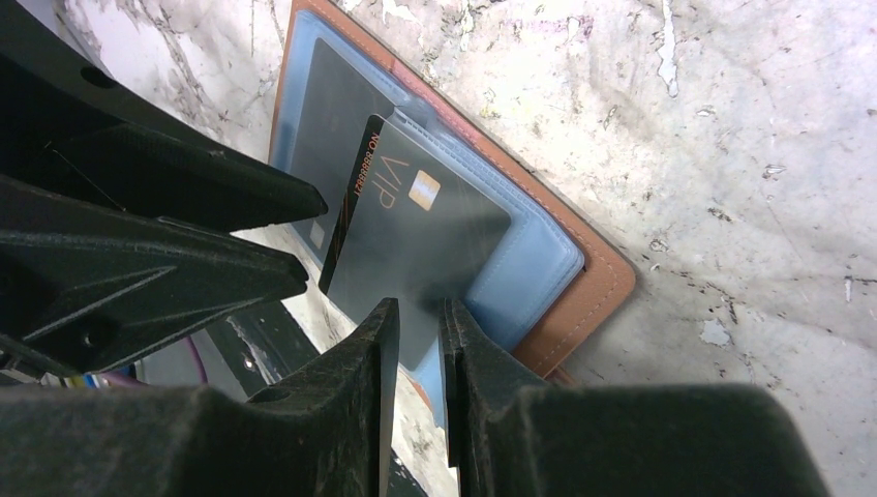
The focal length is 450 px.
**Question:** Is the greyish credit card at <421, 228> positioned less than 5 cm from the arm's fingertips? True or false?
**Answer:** true

